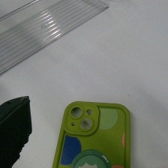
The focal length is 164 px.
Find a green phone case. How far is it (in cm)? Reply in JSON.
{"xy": [93, 146], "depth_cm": 16.8}
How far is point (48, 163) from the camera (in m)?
0.175
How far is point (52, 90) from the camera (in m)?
0.225
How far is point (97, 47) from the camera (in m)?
0.260
